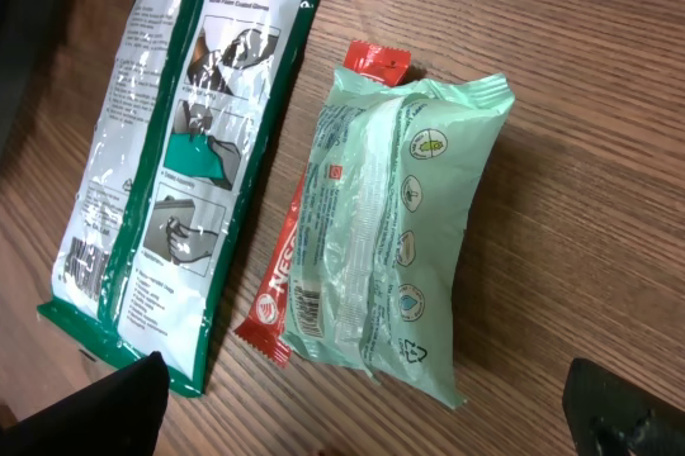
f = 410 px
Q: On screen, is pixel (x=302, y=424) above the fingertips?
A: no
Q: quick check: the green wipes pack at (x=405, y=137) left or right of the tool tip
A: right
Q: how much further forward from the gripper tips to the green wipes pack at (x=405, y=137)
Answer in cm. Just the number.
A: 6.4
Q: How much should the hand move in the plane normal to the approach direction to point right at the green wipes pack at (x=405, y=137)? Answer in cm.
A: 1.2 right and 4.2 up
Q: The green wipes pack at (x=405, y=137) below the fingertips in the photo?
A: no
